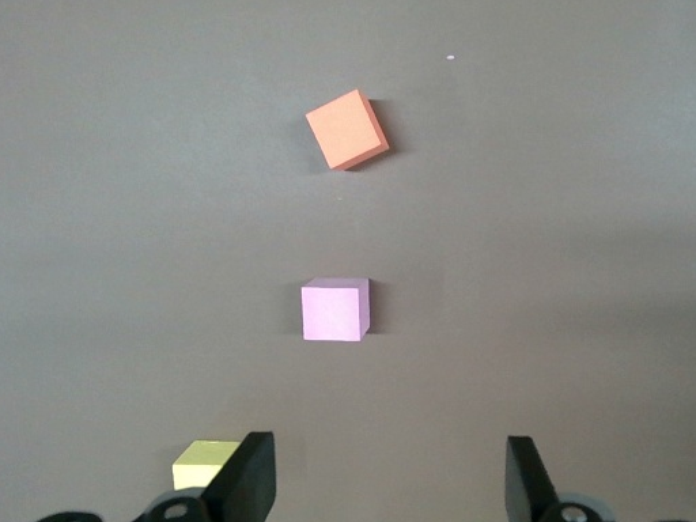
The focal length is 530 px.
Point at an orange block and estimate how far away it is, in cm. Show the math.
Position in the image: (344, 125)
Edge pixels: (333, 101), (362, 161)
Apparent size = √((362 - 333)² + (161 - 101)²) = 67 px
Real size ≈ 6.6 cm
Depth = focal length × real size / apparent size = 530 × 6.6 / 67 = 52.2 cm
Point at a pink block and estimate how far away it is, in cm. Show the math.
Position in the image: (335, 303)
Edge pixels: (335, 279), (335, 340)
Apparent size = 340 - 279 = 61 px
Real size ≈ 6.7 cm
Depth = focal length × real size / apparent size = 530 × 6.7 / 61 = 58.2 cm
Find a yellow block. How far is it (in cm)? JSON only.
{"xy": [196, 466], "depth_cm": 62.4}
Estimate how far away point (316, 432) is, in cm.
66.3
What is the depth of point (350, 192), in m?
0.607
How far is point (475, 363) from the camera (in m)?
0.634
